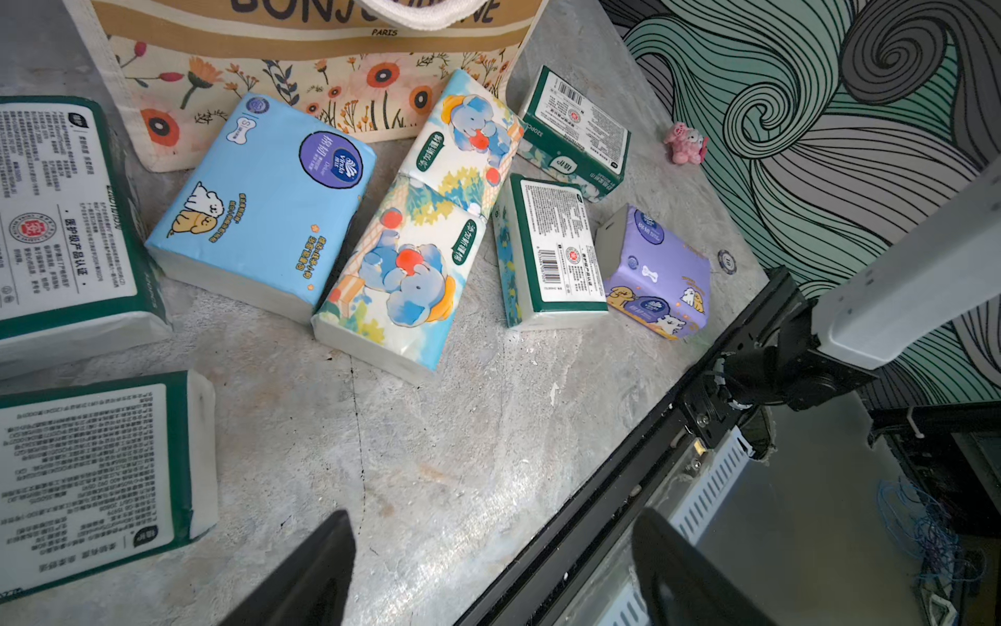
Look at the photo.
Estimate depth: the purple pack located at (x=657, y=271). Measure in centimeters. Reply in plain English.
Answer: Relative to the camera, the purple pack located at (x=657, y=271) sits at a depth of 39.4 cm.
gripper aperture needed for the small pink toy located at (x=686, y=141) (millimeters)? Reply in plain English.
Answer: The estimated width of the small pink toy located at (x=686, y=141) is 70 mm.
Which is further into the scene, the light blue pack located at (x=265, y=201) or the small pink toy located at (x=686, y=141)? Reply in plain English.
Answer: Checking the light blue pack located at (x=265, y=201) against the small pink toy located at (x=686, y=141), the farther from the camera turns out to be the small pink toy.
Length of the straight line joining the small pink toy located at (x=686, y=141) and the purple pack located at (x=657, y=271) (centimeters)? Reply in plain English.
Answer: A straight line from the small pink toy located at (x=686, y=141) to the purple pack located at (x=657, y=271) would be 30.6 cm long.
